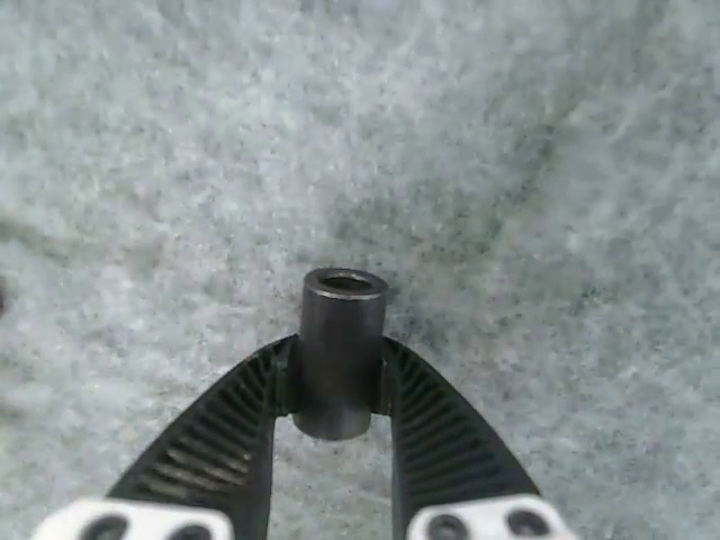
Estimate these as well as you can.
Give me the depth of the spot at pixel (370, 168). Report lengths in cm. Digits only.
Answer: 12.0
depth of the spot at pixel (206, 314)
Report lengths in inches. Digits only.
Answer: 5.0
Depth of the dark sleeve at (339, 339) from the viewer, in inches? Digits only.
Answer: 4.2
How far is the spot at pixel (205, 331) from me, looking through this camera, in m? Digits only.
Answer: 0.129
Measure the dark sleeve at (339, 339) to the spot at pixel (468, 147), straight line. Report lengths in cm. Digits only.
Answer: 5.3
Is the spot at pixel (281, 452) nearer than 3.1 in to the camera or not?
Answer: no
